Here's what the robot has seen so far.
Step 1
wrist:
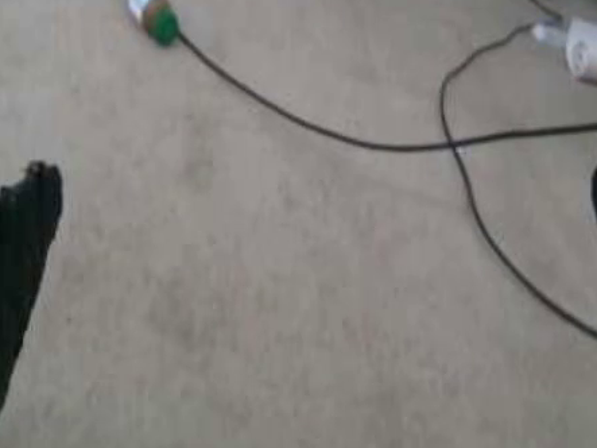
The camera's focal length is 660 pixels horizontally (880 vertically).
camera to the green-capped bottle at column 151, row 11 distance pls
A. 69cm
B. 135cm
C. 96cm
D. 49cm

C

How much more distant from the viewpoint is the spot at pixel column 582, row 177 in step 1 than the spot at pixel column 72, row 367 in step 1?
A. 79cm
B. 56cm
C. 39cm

B

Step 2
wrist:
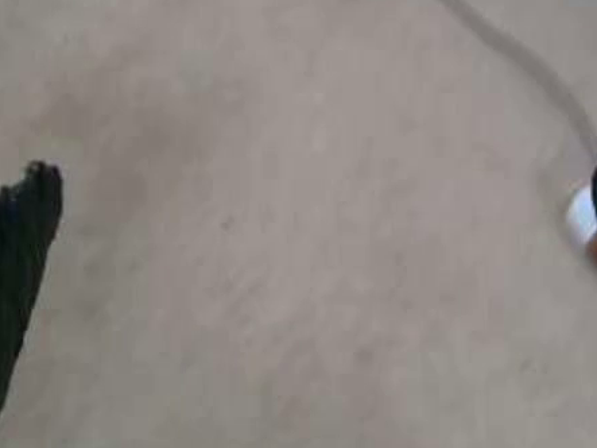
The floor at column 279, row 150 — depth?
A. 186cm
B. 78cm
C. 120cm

B

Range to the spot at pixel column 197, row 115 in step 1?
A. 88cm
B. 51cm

A

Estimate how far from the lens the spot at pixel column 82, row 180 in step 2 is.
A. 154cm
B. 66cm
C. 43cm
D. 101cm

B

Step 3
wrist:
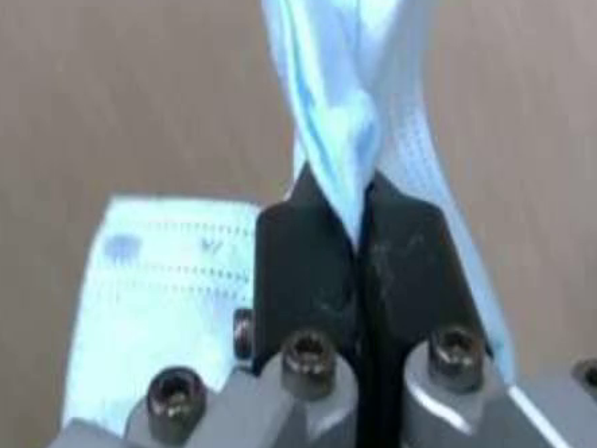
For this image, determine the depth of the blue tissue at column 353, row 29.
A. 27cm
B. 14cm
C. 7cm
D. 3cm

B

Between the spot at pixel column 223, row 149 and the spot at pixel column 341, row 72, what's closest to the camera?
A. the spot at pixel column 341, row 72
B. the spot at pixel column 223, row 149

A

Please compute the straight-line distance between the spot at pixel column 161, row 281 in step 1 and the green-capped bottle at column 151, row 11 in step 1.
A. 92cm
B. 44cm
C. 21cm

B

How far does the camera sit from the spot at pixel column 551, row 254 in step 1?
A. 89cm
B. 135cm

A

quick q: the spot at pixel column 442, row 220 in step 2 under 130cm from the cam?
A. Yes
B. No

A

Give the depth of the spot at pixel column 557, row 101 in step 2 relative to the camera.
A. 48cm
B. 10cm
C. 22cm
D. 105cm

D

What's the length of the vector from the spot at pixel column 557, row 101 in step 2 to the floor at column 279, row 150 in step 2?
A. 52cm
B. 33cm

A

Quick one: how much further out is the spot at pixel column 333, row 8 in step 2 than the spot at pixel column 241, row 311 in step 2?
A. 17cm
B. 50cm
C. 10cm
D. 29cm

B

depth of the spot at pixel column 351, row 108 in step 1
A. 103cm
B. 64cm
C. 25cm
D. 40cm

A

